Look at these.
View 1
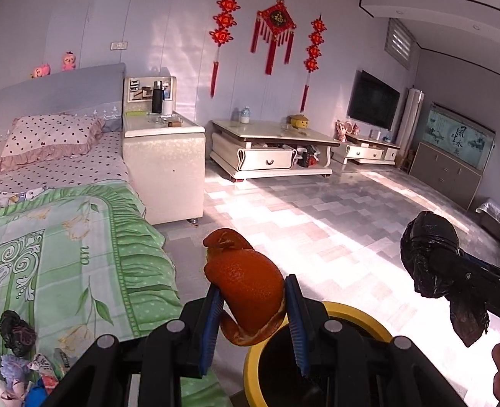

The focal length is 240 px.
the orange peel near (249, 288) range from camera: 0.3ft
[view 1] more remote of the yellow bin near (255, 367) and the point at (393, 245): the point at (393, 245)
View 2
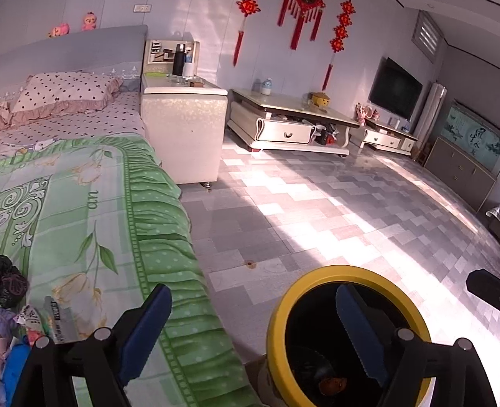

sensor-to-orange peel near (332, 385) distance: 1.2ft
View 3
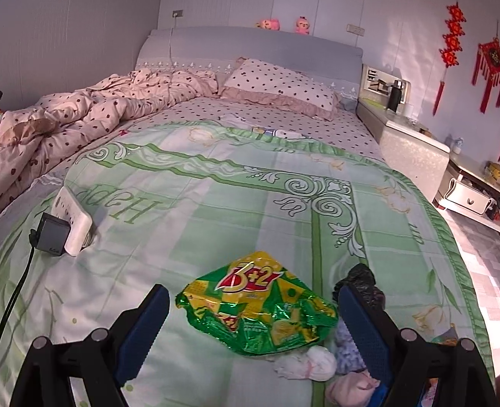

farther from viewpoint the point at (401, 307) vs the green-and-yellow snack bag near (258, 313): the point at (401, 307)
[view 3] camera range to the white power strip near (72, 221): 1.1ft
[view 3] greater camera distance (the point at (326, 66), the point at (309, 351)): the point at (326, 66)
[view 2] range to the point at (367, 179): 7.3ft
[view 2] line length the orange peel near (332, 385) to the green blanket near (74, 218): 2.0ft
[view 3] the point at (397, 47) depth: 5.0ft
